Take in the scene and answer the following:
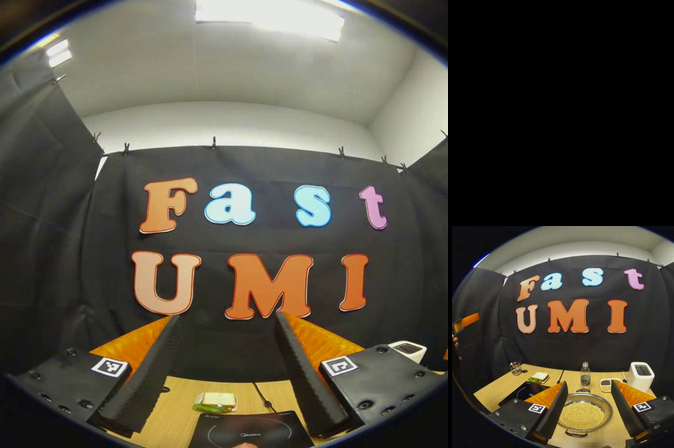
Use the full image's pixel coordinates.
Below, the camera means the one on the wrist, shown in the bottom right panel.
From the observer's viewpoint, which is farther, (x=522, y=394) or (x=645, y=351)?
(x=645, y=351)

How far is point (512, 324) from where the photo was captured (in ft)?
3.150

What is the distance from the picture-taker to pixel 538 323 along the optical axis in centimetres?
87.7

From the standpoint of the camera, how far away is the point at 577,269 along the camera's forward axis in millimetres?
697

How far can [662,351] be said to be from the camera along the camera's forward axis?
542 mm

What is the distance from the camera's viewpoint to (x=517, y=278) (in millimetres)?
919

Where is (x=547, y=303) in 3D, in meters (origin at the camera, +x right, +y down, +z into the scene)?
(-0.151, -0.336, 0.823)

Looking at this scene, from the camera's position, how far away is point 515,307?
0.929m

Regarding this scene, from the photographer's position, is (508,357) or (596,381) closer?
(596,381)

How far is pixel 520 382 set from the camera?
0.610 metres

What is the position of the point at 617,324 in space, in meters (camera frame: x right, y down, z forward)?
(0.437, -0.114, 0.704)

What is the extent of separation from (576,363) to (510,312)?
907 millimetres

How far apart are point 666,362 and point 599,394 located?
0.708 m

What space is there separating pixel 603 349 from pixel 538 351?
604 mm

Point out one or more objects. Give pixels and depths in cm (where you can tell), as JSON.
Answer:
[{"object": "pot", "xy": [583, 411], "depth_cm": 31.3}, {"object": "induction cooktop", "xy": [523, 392], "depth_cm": 44.6}, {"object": "table", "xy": [491, 390]}]

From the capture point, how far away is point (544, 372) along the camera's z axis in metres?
0.792

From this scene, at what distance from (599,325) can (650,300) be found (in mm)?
574

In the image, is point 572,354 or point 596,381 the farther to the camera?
point 572,354
